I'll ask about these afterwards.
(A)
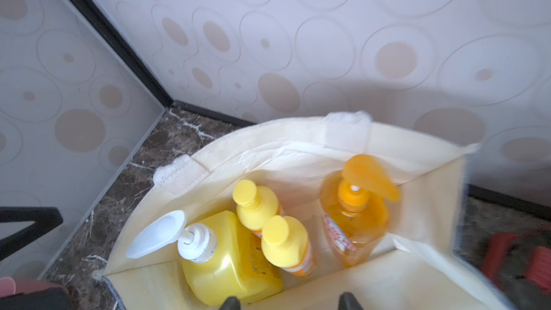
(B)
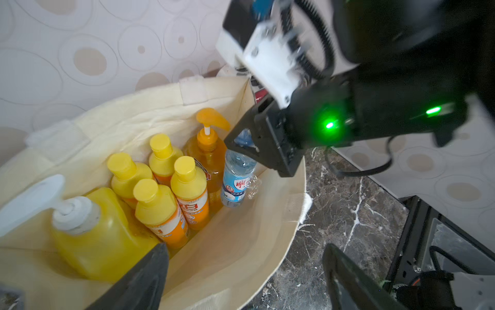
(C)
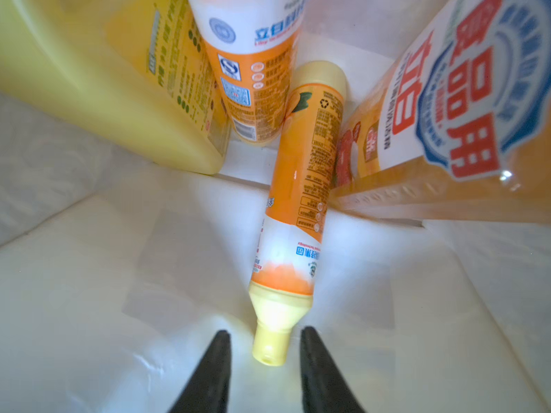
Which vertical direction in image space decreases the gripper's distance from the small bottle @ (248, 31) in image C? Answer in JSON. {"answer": "up"}
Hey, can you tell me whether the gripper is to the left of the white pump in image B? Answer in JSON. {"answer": false}
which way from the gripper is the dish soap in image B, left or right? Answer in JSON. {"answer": "left"}
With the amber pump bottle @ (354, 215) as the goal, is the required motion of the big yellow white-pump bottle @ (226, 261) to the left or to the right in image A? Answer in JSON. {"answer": "right"}
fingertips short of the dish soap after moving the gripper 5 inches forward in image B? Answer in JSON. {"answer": false}
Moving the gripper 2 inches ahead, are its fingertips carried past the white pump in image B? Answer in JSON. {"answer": false}
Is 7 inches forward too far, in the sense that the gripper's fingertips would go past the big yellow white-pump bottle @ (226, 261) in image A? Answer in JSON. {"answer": true}
